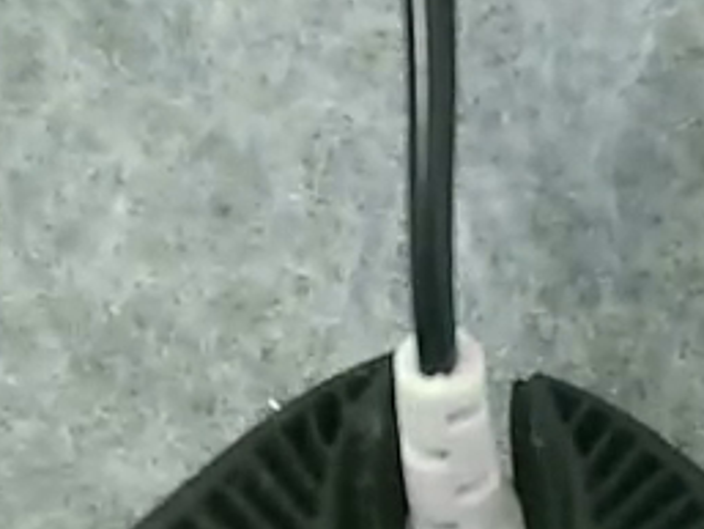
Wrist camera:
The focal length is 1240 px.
How far back from the lens is point [12, 105]? (Unit: mm) Use a full sentence. The distance between the lens and point [12, 105] is 163 millimetres.
What's the camera's distance to point [650, 497]? (Unit: mm) Use a full sentence. The distance between the lens and point [650, 497] is 107 millimetres.
Say the depth of point [606, 113]. (Unit: mm) Use a full sentence. Point [606, 113] sits 159 millimetres from the camera.
How far is point [327, 272] located from point [650, 497]? (Unit: mm) Use a full sentence. The distance from point [327, 272] to point [650, 497] is 67 millimetres.
What's the camera depth reading for point [86, 80]? (Unit: mm) Use a full sentence. The depth of point [86, 80] is 162 millimetres.
Let me know the depth of point [253, 141]. (Unit: mm) Use a full sentence. Point [253, 141] appears at a camera distance of 162 millimetres.
Report the depth value at point [327, 272]. (Unit: mm) Use a full sentence. As far as I can tell, point [327, 272] is 165 millimetres from the camera.
